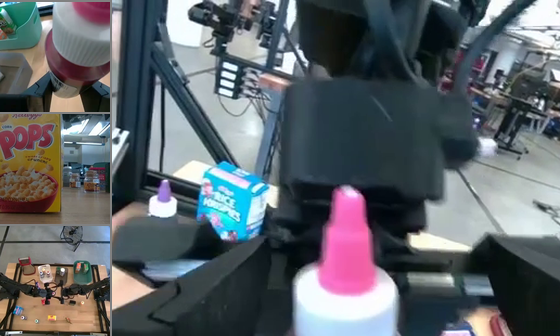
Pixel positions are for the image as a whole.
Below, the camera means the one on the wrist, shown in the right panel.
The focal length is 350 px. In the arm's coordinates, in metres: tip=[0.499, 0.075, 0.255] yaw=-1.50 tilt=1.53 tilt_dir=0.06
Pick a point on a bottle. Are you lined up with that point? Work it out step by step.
Bottle: pixel (345, 309)
Spot straight below the gripper: (382, 252)
Error right in the picture ≈ -0.011 m
Error up in the picture ≈ -0.024 m
Picture right, in the arm's axes = (cos(yaw), sin(yaw)) = (cos(-1.50), sin(-1.50)) = (0.071, -0.997)
Picture up, in the arm's axes = (-sin(yaw), cos(yaw)) = (0.997, 0.071)
Move = error right · picture right + error up · picture up = -0.011 · (0.071, -0.997) + (-0.024) · (0.997, 0.071) = (-0.025, 0.009) m
Target = tip + move = (0.499, 0.075) + (-0.025, 0.009) = (0.474, 0.084) m
Distance to move = √((-0.025)² + 0.009²) = 0.027 m
Lined up (within 0.02 m)? 0.027 ≥ 0.02, so no
